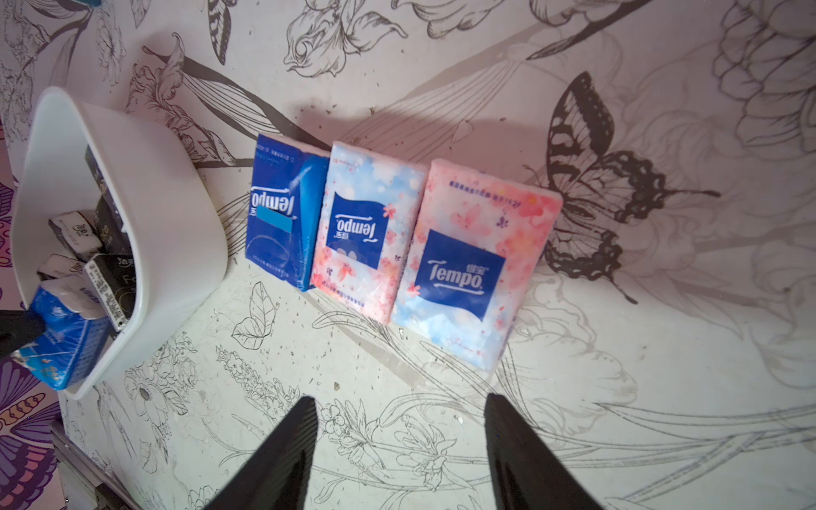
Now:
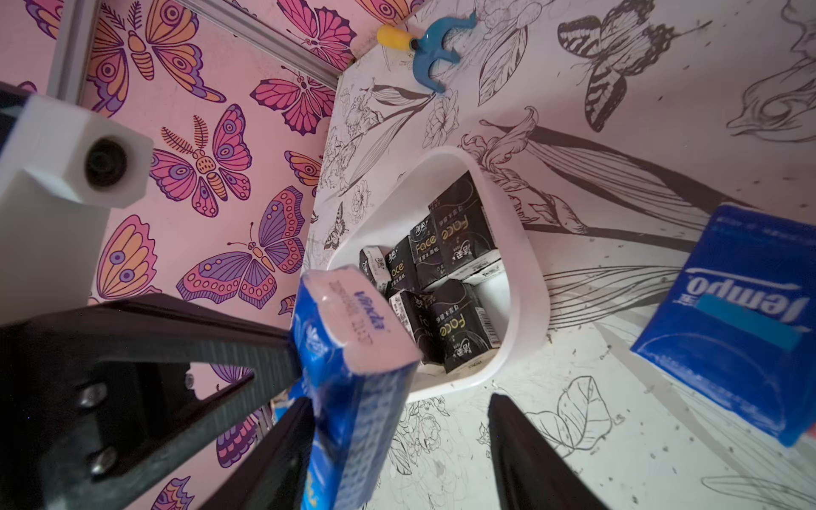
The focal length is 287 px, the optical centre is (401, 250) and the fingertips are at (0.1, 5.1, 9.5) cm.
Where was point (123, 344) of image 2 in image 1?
out of view
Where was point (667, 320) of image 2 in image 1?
[250, 229]
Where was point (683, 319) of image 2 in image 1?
[254, 226]
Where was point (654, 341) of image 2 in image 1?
[248, 247]
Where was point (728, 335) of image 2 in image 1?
[271, 231]
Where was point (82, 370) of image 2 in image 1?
out of view
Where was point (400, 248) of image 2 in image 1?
[100, 209]
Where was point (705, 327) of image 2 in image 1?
[262, 229]
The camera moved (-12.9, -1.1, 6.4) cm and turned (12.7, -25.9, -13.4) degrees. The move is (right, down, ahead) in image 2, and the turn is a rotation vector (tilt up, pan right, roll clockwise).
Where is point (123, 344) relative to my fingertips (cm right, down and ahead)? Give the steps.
Match in image 1: out of view, so can't triangulate
Depth by eye ~ 8.7 cm
Right of the camera = (x - centre x) * depth / focal length = (123 - 401) * 8.7 / 287 = -8.4 cm
Down from the camera = (y - centre y) * depth / focal length = (344 - 250) * 8.7 / 287 = 2.8 cm
Offset = (right, down, depth) - fingertips = (-8.4, 2.8, 8.7) - (0.1, 5.1, 9.5) = (-8.5, -2.3, -0.8) cm
Between the fingers? no
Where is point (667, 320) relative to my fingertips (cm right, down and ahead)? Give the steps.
Match in image 1: (250, 229)
Lens distortion: small
With the camera's turn undone = (250, 229) rotated by (-12.7, 25.9, 13.4) degrees = (392, 276)
Disparity in x = 392 - 667 = -275 px
Pixels from centre = 392 - 401 = -9 px
Depth = (focal length * move right - pixels from centre * move ahead) / disparity = (287 * (-12.9) - (-9) * 6.4) / (-275) = (-3702.3 - (-57.6)) / (-275) = -3644.7 / (-275) = 13.3 cm
Right of the camera = (x - centre x) * depth / focal length = (667 - 401) * 13.3 / 287 = 12.3 cm
Down from the camera = (y - centre y) * depth / focal length = (320 - 250) * 13.3 / 287 = 3.2 cm
Offset = (right, down, depth) - fingertips = (12.3, 3.2, 13.3) - (0.1, 5.1, 9.5) = (12.2, -1.9, 3.8) cm
Between the fingers? no
